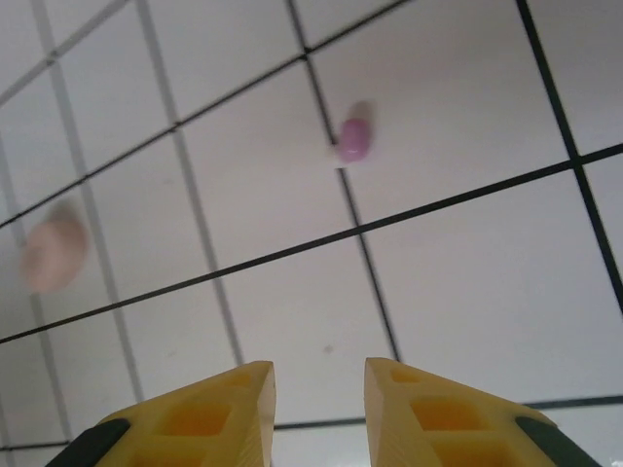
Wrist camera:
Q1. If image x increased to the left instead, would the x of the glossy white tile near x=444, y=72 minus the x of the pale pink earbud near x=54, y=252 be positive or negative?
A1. negative

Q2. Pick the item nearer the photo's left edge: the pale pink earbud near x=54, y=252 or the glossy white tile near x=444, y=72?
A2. the pale pink earbud

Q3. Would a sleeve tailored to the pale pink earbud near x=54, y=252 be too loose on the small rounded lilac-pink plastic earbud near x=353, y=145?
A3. yes

